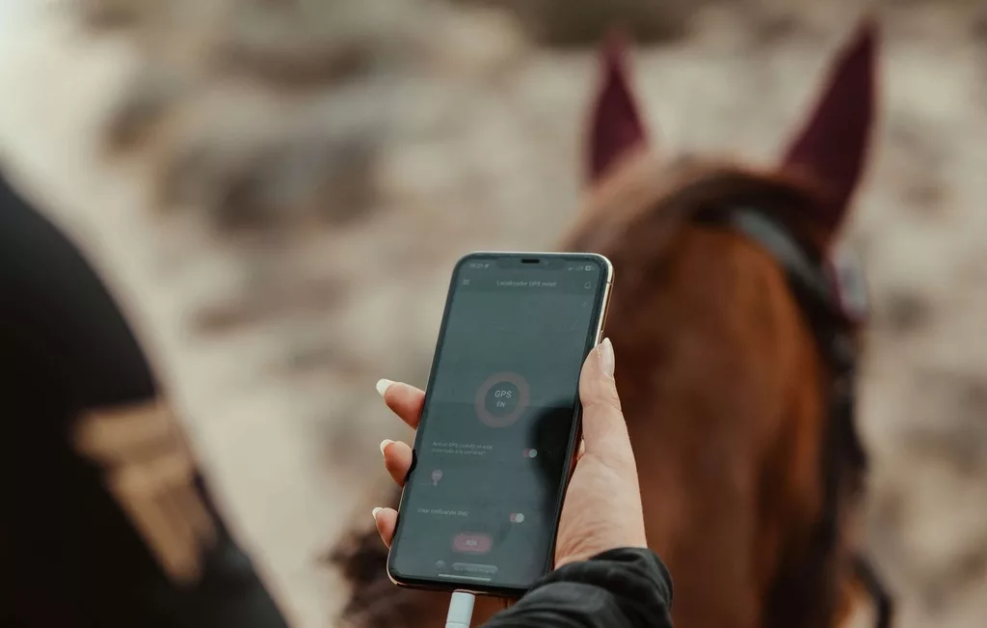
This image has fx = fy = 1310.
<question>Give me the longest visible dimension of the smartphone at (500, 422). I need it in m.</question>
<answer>approximately 0.148 m</answer>
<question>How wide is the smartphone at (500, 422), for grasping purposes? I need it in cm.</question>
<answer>approximately 6.6 cm</answer>
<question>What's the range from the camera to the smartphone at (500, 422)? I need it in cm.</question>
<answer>approximately 55.8 cm</answer>
